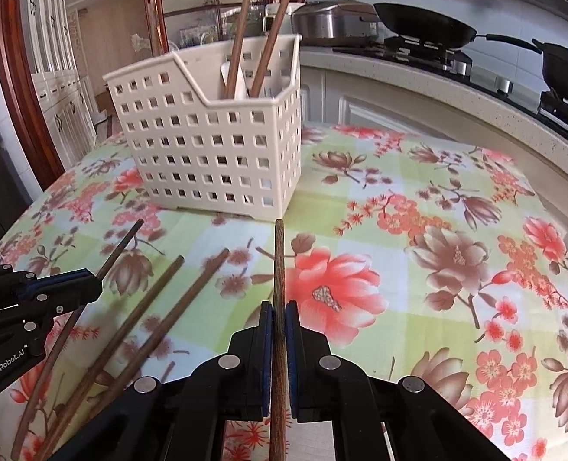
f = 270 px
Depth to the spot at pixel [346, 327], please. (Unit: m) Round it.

0.16 meters.

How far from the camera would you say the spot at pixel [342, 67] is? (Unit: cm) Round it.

53 centimeters.

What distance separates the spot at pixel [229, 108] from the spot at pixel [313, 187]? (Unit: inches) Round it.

5 inches.

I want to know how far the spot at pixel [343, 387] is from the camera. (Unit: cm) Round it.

7 centimeters.

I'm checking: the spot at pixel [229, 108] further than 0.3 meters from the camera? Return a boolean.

False

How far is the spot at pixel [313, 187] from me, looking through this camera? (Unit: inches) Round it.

11 inches.

